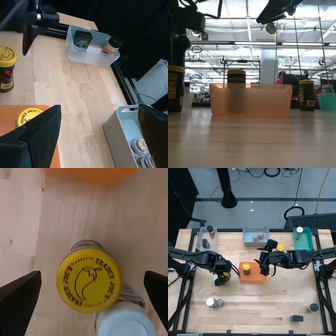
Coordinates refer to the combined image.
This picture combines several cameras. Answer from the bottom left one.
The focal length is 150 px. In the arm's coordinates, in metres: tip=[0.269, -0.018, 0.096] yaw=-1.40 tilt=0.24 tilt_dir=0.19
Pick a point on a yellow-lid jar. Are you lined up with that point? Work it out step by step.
Yellow-lid jar: pixel (88, 284)
Going straight down, the gripper lands at: (92, 279)
Offset right in the picture: about -0.003 m
Offset up in the picture: about -0.004 m
Picture right, in the arm's axes = (cos(yaw), sin(yaw)) = (cos(-1.40), sin(-1.40)) = (0.170, -0.985)
Picture up, in the arm's axes = (-sin(yaw), cos(yaw)) = (0.985, 0.170)
Move = offset right * picture right + offset up * picture up = -0.003 * (0.170, -0.985) + (-0.004) * (0.985, 0.170) = (-0.004, 0.002) m
Target = tip + move = (0.269, -0.018) + (-0.004, 0.002) = (0.265, -0.016) m
Distance to move = sqrt((-0.004)^2 + 0.002^2) = 0.004 m
Lined up (within 0.02 m)? 0.004 < 0.02, so yes
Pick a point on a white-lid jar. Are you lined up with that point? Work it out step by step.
White-lid jar: pixel (126, 319)
Going straight down, the gripper lands at: (92, 279)
Offset right in the picture: about 0.026 m
Offset up in the picture: about -0.031 m
Picture right, in the arm's axes = (cos(yaw), sin(yaw)) = (cos(-1.40), sin(-1.40)) = (0.170, -0.985)
Picture up, in the arm's axes = (-sin(yaw), cos(yaw)) = (0.985, 0.170)
Move = offset right * picture right + offset up * picture up = 0.026 * (0.170, -0.985) + (-0.031) * (0.985, 0.170) = (-0.026, -0.031) m
Target = tip + move = (0.269, -0.018) + (-0.026, -0.031) = (0.243, -0.049) m
Distance to move = sqrt((-0.026)^2 + (-0.031)^2) = 0.040 m
Lined up (within 0.02 m)? 0.040 >= 0.02, so no
